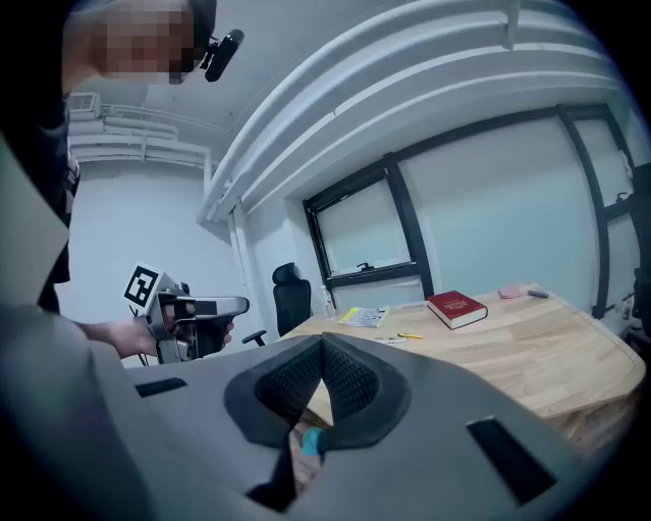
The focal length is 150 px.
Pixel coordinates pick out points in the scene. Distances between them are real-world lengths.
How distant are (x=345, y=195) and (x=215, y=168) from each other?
1778 mm

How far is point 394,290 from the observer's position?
123.8 centimetres

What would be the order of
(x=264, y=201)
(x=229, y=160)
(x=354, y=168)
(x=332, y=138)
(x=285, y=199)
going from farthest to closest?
(x=264, y=201)
(x=285, y=199)
(x=354, y=168)
(x=332, y=138)
(x=229, y=160)

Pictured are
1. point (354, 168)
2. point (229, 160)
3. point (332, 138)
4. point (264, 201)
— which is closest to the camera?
point (229, 160)

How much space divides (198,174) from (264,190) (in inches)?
47.28

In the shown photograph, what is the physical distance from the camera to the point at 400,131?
769mm

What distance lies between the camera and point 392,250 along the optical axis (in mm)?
1209

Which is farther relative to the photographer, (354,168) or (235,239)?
(235,239)

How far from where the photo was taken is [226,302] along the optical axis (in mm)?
199

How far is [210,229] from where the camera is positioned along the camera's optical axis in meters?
1.645

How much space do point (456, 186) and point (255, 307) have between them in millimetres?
2161

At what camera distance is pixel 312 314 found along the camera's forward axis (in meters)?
1.325

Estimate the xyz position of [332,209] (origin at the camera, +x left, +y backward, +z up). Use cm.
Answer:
(-7.1, -146.4, 50.3)

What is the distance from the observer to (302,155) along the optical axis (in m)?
1.116

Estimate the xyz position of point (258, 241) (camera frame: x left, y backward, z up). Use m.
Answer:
(0.791, -1.706, 0.227)

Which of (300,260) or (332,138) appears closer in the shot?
(332,138)

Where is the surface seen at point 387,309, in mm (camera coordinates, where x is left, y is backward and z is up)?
(-360, -834, -284)

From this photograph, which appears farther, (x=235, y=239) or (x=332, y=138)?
(x=235, y=239)

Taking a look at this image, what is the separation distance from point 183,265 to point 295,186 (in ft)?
4.907

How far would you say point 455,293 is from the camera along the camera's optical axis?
64.8cm

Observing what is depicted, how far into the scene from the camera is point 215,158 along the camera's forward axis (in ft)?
4.930

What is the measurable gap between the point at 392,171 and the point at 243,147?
1083mm

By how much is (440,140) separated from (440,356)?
136.0cm
